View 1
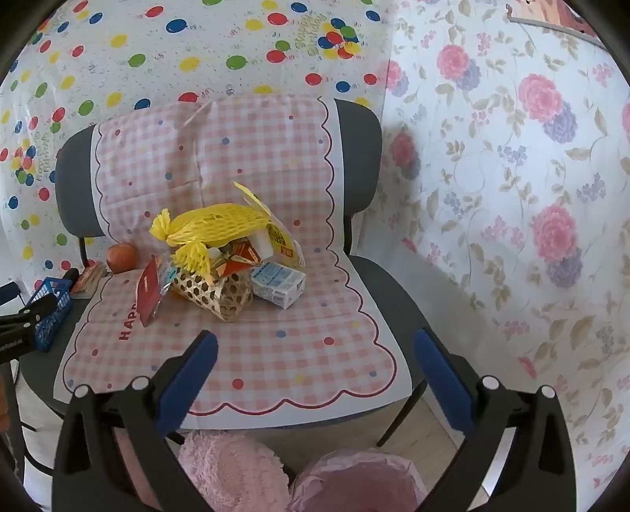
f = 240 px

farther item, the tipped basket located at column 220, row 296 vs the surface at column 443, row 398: The tipped basket located at column 220, row 296
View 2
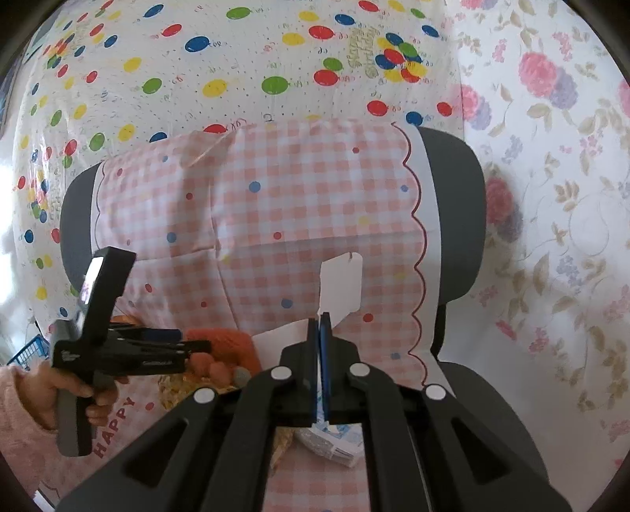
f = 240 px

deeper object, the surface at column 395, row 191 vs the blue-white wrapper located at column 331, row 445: The surface at column 395, row 191
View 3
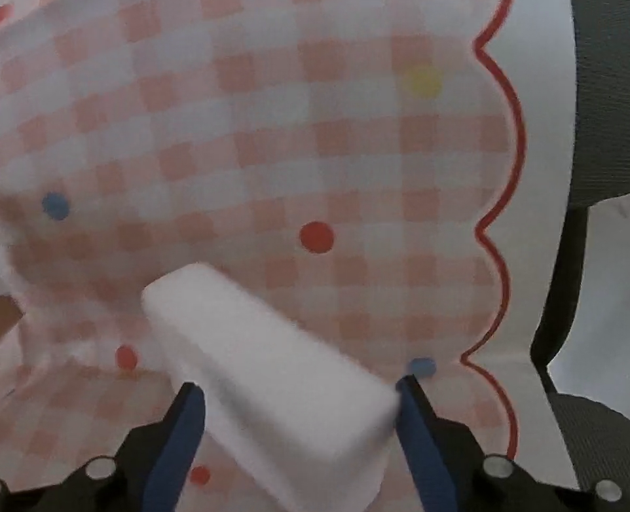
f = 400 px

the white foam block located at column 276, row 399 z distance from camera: 105 mm
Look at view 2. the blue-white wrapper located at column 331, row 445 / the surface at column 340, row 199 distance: 280 mm
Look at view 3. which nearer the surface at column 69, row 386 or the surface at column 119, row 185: The surface at column 119, row 185
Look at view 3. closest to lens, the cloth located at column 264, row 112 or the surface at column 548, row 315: The cloth located at column 264, row 112
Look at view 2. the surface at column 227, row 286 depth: 323 mm
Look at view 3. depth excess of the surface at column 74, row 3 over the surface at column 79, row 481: 50 mm
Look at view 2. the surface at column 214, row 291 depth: 325 mm
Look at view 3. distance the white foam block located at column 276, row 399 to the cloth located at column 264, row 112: 96 mm
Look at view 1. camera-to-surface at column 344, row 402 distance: 279 mm
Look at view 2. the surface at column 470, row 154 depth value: 289 mm
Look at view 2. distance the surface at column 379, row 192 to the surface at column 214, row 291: 263 mm
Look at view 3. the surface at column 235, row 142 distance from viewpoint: 144 mm
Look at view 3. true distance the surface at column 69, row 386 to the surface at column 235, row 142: 157 mm
